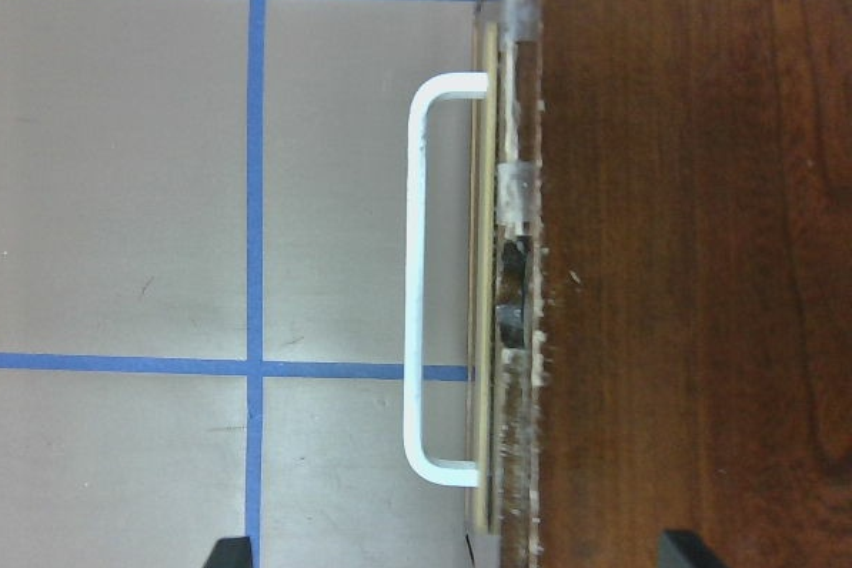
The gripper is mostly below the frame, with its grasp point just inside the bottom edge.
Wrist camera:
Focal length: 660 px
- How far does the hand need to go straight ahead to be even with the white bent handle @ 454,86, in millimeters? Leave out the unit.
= 120
